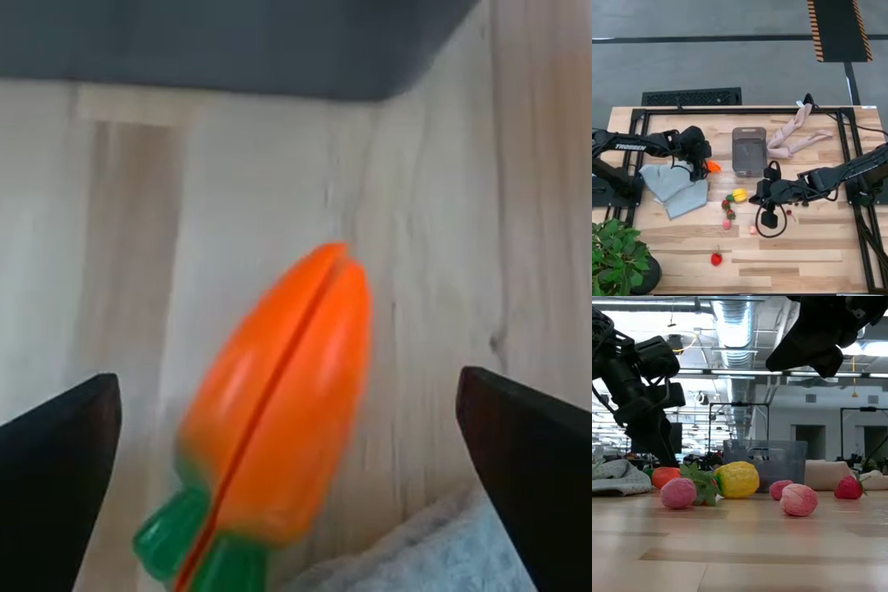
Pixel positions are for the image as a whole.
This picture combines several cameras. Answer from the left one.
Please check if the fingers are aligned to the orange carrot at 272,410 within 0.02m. yes
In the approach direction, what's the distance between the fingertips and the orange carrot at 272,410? 6mm
